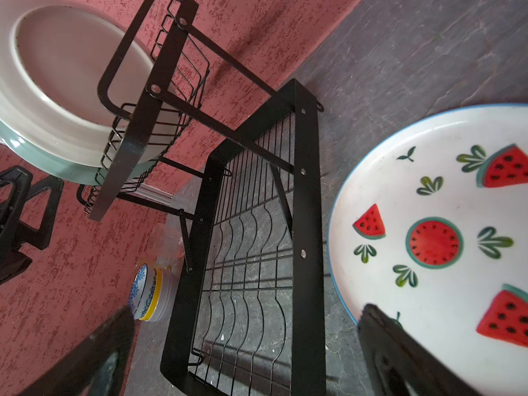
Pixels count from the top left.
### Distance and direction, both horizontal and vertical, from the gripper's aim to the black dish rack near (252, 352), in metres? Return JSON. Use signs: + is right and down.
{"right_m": 0.02, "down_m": 0.25}

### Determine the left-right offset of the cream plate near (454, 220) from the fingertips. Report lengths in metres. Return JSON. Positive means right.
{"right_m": 0.17}

